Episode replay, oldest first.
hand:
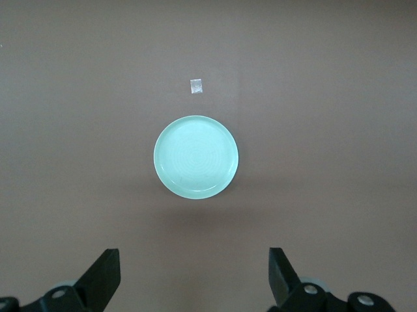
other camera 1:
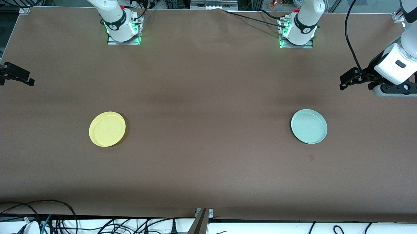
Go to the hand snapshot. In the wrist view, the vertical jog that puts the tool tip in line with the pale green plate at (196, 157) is 0.029 m up.
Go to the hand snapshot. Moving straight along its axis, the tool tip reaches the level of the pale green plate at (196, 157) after 0.406 m.
